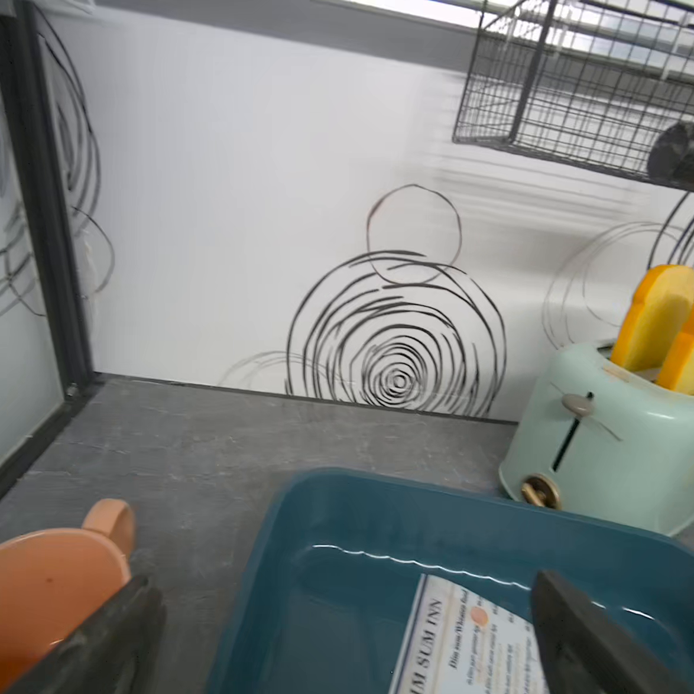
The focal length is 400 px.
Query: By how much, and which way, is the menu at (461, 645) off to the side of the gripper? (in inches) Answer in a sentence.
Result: The off-center distance of the menu at (461, 645) from the gripper centerline is 3.3 in right.
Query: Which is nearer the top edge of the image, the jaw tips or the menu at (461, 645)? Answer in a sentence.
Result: The jaw tips are closer to the top edge than the menu at (461, 645).
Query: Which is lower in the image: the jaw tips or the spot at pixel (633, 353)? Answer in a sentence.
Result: In the image, the jaw tips appear lower than the spot at pixel (633, 353).
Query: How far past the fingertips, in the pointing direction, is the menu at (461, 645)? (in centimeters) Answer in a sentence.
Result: Looking down the gripper's axis, the fingertips are behind the menu at (461, 645) by 10.4 cm.
